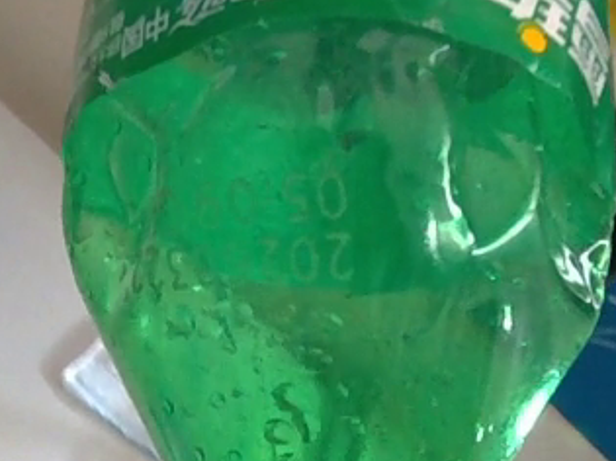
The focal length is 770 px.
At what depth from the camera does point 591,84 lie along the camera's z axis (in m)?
0.073

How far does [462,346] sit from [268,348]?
0.016 meters

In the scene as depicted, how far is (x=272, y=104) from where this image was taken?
6.4 centimetres

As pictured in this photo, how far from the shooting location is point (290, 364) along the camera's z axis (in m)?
0.064

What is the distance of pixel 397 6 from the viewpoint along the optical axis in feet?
0.207

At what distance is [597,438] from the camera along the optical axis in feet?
2.295

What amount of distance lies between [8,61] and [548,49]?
70.4 centimetres

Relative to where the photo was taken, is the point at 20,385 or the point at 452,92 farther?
the point at 20,385

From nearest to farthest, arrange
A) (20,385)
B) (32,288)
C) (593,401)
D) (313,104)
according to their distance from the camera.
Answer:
(313,104) < (20,385) < (32,288) < (593,401)

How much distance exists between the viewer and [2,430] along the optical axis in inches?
17.46

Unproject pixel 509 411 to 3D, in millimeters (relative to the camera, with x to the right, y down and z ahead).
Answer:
(18, 16, 68)

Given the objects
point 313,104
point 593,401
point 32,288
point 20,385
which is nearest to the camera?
point 313,104

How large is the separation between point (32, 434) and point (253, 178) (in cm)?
44.2

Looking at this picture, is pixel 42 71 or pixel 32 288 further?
pixel 42 71

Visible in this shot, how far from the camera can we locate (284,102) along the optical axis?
0.209ft

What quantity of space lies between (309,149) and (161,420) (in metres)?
0.028

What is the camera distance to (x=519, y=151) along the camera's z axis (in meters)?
0.066

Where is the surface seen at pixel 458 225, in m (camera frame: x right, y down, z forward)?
(0.012, 0.000, 0.063)

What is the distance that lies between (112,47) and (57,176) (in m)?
0.597

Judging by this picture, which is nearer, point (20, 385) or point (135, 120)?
point (135, 120)

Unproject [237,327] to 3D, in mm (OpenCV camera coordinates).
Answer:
(-6, 8, 64)

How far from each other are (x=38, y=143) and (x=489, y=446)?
2.073 feet

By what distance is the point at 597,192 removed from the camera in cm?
7.4
